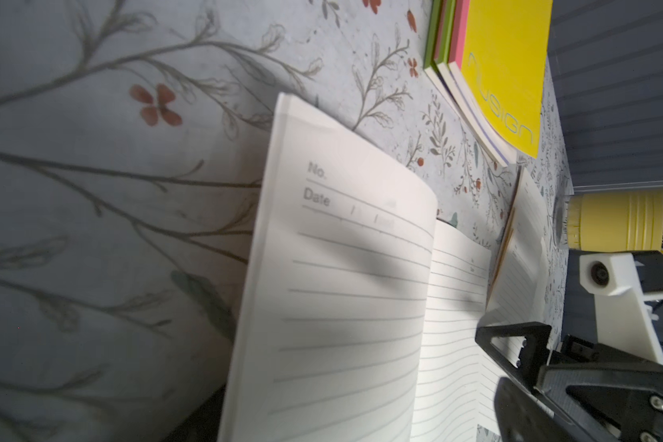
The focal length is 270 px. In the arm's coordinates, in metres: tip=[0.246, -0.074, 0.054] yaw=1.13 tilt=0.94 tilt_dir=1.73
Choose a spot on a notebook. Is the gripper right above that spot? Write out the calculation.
Notebook: at (496, 65)
Going straight down, the gripper lands at: (303, 358)
Gap right in the picture ~ 0.159 m
Gap up in the picture ~ 0.182 m
Picture right, in the arm's axes = (cos(yaw), sin(yaw)) = (cos(1.13), sin(1.13)) = (0.427, 0.904)
Picture up, in the arm's axes = (-sin(yaw), cos(yaw)) = (-0.904, 0.427)
Move = gap right * picture right + gap up * picture up = 0.159 * (0.427, 0.904) + 0.182 * (-0.904, 0.427) = (-0.097, 0.221) m
Goal = tip + move = (0.246, -0.074) + (-0.097, 0.221) = (0.149, 0.147) m
Length of the move = sqrt((-0.097)**2 + 0.221**2) = 0.241 m
Lined up (within 0.02 m)? 0.241 >= 0.02, so no
